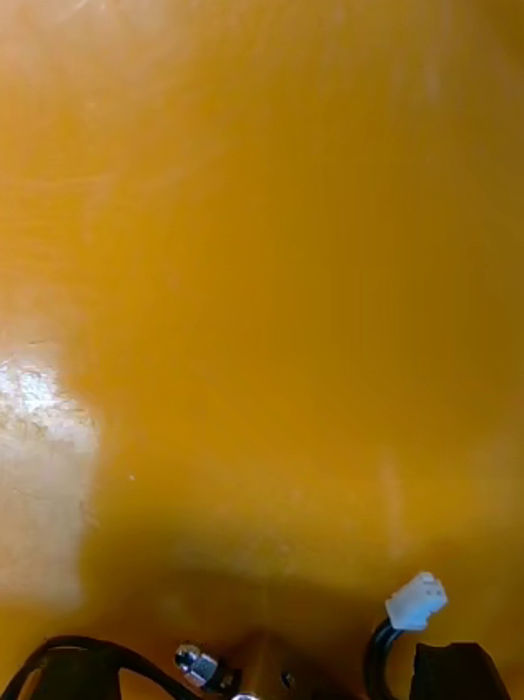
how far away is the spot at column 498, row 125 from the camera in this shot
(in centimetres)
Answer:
6.7 centimetres.
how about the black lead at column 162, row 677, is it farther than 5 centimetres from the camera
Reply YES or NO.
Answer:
YES.
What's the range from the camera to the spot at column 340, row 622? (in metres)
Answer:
0.103 metres.
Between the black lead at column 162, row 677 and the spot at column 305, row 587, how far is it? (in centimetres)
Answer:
3.0 centimetres.
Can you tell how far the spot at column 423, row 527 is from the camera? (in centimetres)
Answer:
9.3 centimetres.
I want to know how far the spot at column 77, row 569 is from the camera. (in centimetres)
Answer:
9.9 centimetres.
